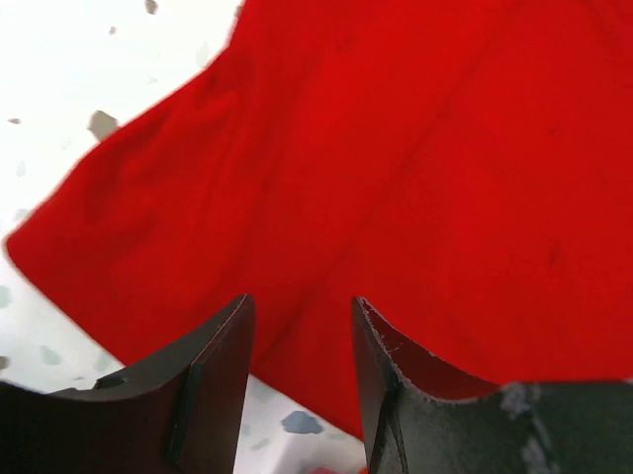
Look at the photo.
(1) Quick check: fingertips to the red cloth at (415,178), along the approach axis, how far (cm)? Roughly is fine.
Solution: 8
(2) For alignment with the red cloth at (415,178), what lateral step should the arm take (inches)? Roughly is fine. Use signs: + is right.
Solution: +2
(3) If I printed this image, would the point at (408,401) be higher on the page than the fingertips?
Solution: no
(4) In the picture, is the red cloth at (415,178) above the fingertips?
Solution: yes
